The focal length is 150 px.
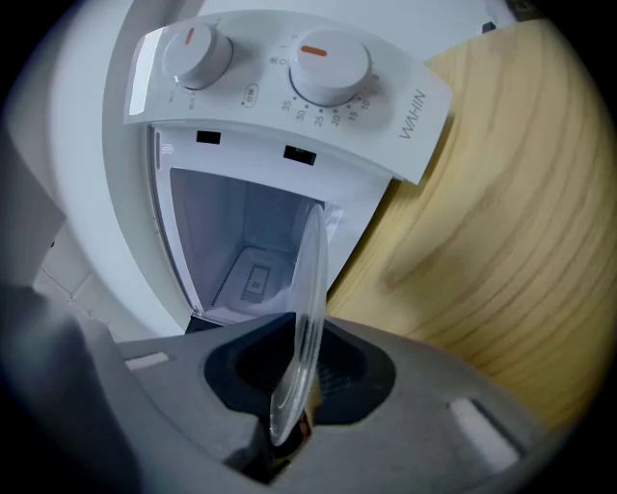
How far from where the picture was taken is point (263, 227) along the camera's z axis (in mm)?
432

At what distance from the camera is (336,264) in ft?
0.532

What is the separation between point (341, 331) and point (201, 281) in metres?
0.266

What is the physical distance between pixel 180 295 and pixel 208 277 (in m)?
0.065

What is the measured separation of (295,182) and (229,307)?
31.2cm

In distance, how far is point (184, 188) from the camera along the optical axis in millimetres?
136

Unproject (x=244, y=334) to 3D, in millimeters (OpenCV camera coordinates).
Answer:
(-33, 47, 67)

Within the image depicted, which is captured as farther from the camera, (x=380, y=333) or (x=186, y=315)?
(x=186, y=315)

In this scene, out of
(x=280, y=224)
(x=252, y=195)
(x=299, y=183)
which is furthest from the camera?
(x=280, y=224)

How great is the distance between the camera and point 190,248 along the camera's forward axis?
0.598ft

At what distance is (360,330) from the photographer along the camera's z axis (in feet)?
0.258

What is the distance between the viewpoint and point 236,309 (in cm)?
29.8

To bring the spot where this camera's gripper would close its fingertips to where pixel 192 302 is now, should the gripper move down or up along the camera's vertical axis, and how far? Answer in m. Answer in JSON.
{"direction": "down", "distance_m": 0.060}

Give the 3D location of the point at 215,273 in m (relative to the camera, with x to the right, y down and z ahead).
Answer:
(-0.203, 0.063, 0.290)

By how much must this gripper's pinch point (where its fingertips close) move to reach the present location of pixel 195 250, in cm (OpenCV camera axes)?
(-16.9, -4.4, 9.1)

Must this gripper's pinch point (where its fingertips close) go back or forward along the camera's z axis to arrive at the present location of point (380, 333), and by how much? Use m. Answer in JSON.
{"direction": "back", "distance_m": 0.034}

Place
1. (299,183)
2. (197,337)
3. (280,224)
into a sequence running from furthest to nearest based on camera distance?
(280,224)
(299,183)
(197,337)

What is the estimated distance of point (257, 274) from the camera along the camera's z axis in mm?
400

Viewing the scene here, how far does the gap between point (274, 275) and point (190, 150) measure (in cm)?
36.5

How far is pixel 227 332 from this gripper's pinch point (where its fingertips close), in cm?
5.4

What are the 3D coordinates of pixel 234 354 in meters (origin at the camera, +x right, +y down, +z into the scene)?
(-0.032, 0.049, 0.052)

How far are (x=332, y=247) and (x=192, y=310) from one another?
0.315m

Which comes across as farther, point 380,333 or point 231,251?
point 231,251

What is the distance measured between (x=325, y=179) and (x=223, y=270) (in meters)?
0.334

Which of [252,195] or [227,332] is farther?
[252,195]

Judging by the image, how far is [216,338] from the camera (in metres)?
0.060

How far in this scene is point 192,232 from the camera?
17.9 centimetres
